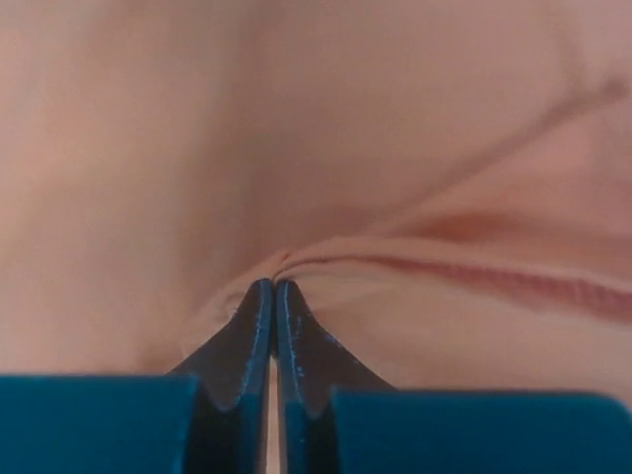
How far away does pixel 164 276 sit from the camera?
0.627 feet

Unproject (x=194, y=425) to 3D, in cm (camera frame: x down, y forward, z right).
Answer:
(1.3, 3.4, -0.8)

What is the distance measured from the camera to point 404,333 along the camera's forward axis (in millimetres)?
182

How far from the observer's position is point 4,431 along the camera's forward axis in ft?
0.098

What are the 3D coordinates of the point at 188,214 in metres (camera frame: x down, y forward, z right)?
(-0.008, 0.185, -0.047)

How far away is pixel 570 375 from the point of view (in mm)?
185

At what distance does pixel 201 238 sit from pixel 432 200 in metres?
0.082

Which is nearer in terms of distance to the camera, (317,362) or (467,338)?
(317,362)

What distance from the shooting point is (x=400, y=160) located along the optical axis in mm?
174

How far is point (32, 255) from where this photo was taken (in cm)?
19.5

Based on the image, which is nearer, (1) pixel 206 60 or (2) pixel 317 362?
(2) pixel 317 362

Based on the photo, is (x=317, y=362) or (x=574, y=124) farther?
(x=574, y=124)

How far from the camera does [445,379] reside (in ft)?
0.609

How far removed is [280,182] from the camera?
179mm

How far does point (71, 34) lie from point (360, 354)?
5.99 inches

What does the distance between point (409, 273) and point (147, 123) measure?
0.105 metres

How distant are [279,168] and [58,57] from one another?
8.8 centimetres

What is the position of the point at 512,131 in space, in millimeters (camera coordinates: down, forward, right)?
(-34, 169, 63)

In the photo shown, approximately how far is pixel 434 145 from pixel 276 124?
0.053 metres

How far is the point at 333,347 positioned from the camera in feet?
0.312

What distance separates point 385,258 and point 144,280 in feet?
0.299
